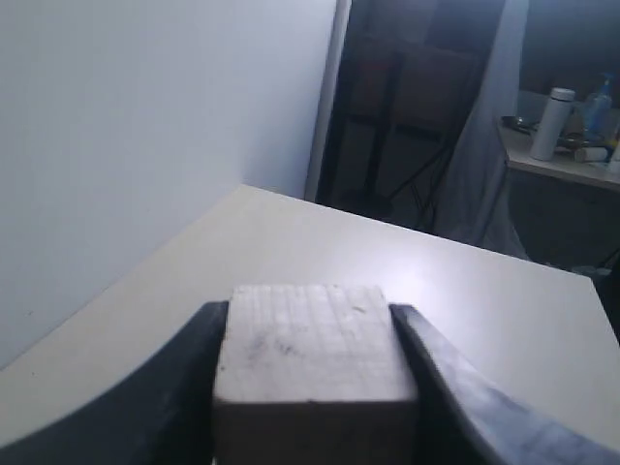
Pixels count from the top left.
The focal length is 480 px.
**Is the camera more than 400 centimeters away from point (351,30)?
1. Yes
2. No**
2

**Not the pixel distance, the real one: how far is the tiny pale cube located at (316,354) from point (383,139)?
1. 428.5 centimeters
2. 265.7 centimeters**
2

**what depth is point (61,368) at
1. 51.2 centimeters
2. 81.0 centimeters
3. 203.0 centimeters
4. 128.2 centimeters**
1

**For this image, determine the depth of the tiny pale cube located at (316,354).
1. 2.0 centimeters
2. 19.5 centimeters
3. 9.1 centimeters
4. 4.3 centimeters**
3

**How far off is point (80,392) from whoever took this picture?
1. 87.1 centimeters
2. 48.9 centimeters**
2

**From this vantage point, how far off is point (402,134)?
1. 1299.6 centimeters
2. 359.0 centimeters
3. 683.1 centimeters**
2

